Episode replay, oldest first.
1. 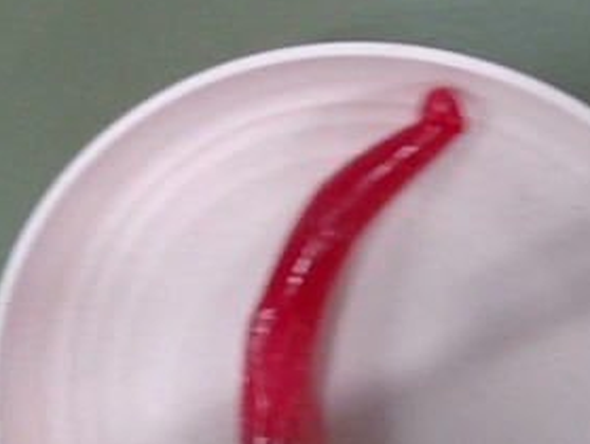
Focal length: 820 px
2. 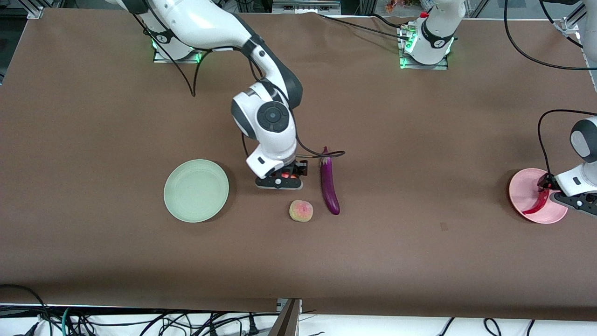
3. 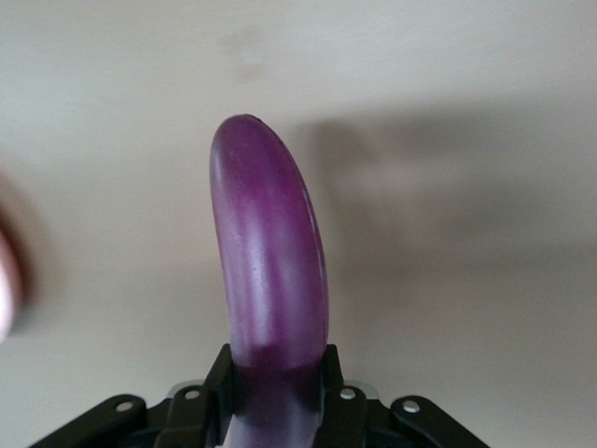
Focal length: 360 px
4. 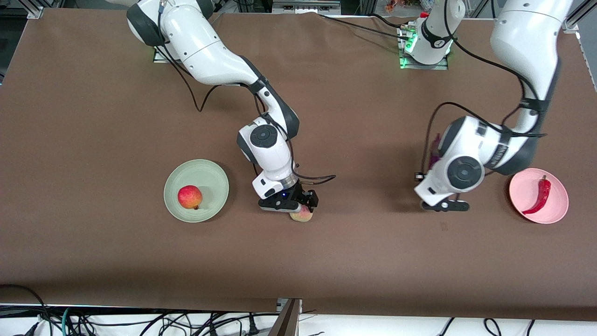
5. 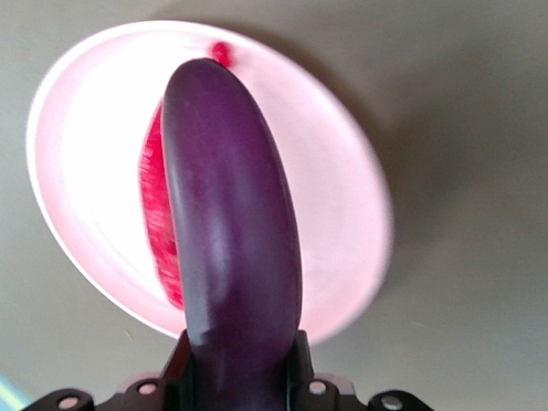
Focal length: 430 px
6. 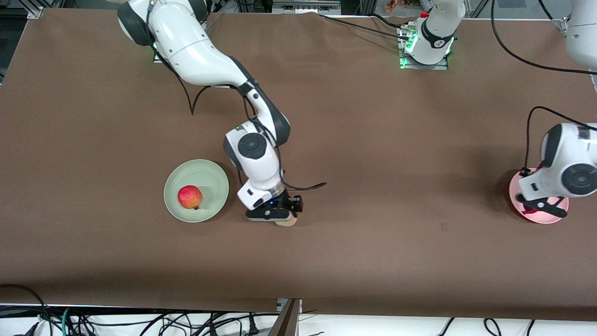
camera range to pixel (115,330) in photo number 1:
22 cm
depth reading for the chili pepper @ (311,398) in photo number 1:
22 cm
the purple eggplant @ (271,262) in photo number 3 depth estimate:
12 cm
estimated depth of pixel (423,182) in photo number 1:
20 cm
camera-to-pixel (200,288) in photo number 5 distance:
13 cm
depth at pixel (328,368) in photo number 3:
14 cm
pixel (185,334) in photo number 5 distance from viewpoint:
16 cm
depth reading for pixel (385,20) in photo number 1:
20 cm
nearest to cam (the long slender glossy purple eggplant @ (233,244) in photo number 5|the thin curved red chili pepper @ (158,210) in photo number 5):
the long slender glossy purple eggplant
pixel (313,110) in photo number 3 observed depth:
22 cm
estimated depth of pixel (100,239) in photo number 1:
21 cm
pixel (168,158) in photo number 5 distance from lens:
13 cm
